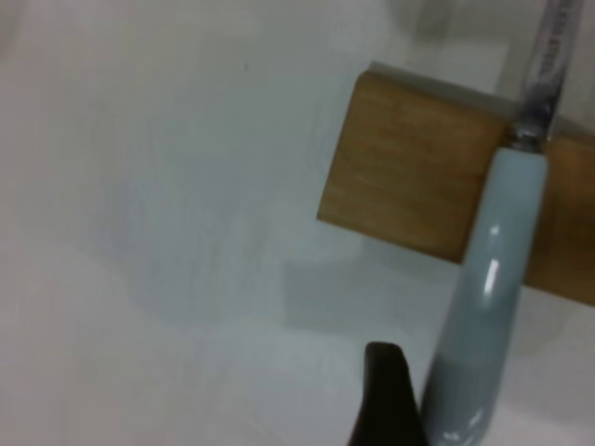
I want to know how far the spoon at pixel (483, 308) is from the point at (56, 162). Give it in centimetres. Approx. 13.4 cm
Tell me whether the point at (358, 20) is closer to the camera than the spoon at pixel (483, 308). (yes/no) No
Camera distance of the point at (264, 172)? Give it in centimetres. Approx. 16.6 cm
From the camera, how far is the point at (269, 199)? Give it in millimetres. Approx. 168 mm
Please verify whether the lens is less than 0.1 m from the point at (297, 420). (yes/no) No
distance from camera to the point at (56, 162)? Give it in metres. Approx. 0.177 m
